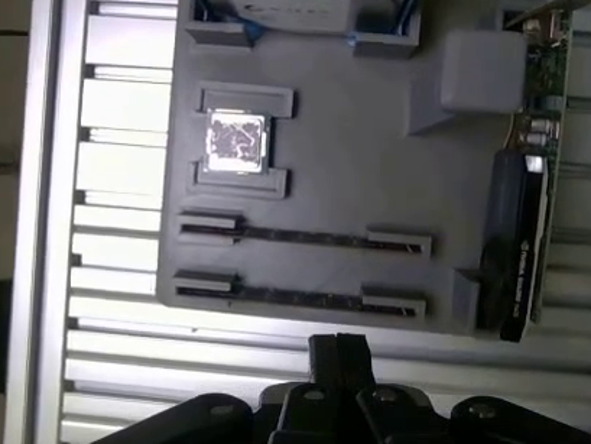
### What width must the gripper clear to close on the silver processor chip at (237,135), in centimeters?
3.6 centimeters, roughly.

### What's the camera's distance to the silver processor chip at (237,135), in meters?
0.332 meters, roughly.

